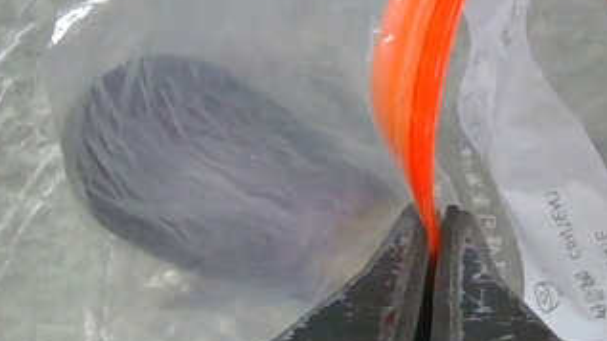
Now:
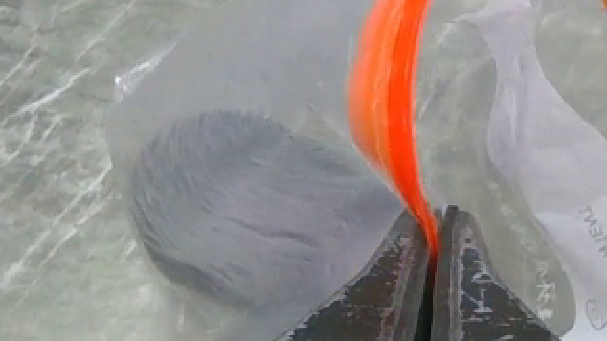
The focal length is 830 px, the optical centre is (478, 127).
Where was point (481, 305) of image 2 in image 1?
on the gripper
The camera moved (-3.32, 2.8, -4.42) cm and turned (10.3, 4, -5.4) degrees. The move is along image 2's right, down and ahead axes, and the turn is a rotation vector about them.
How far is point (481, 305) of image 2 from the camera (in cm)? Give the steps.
Match in image 1: it moves with the camera, so can't triangulate
Depth by eye ~ 9.7 cm
